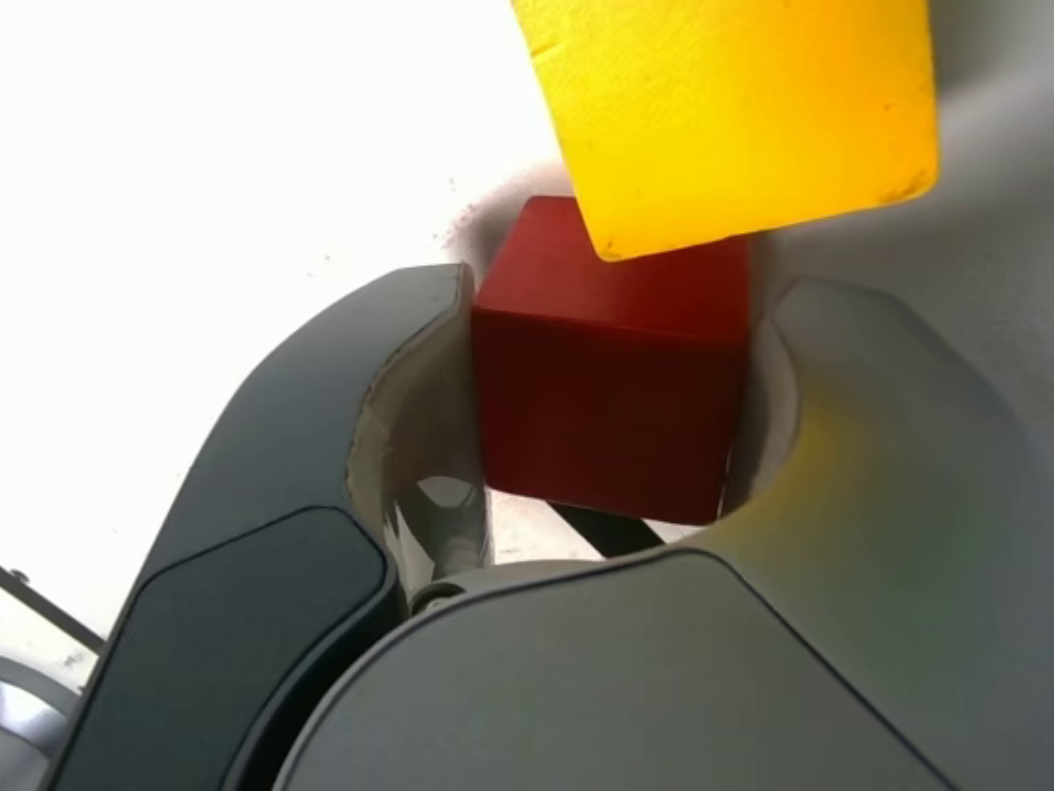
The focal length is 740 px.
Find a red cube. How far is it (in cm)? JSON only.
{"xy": [608, 366], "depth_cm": 10.6}
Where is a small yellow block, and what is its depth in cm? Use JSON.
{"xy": [729, 42], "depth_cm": 7.8}
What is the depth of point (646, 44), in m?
0.081
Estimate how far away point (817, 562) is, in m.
0.061
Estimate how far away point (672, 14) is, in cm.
7.8
